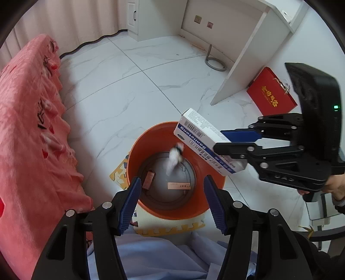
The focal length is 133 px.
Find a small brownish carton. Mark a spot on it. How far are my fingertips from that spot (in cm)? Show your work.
Where the fingertips would meet: at (170, 182), depth ≈ 13.1 cm
Small brownish carton: at (148, 178), depth ≈ 48.9 cm
Ahead = object depth - fingertip depth = 48.9 - 13.1 = 35.8 cm
Right of the fingertips ≈ -8.4 cm
Down from the fingertips ≈ 8.1 cm
Total distance = √(ahead² + right² + down²) = √(35.8² + (-8.4)² + 8.1²) = 37.7 cm
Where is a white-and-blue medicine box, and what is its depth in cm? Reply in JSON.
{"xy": [202, 140], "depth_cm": 17.3}
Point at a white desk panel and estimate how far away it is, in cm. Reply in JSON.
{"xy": [243, 60], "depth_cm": 46.1}
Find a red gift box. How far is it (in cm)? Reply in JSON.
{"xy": [270, 92], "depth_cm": 70.5}
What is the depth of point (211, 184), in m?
0.101
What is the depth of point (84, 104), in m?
0.682
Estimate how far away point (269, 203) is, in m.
0.628
